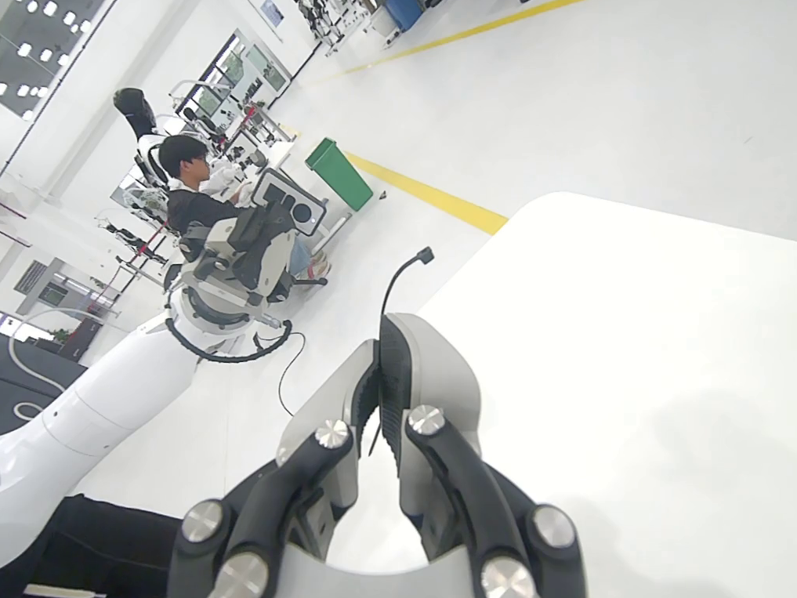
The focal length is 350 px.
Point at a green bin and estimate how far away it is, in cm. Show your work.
Pixel: (325, 160)
Edges: (316, 149), (367, 199)
Size in pixels = sqrt((367 - 316)^2 + (199 - 149)^2) = 71 px
Real size: about 48.5 cm
Distance = focal length * real size / size in pixels = 350 * 48.5 / 71 = 239.1 cm
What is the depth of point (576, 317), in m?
0.37
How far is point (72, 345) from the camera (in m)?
5.15
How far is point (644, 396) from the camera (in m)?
0.29
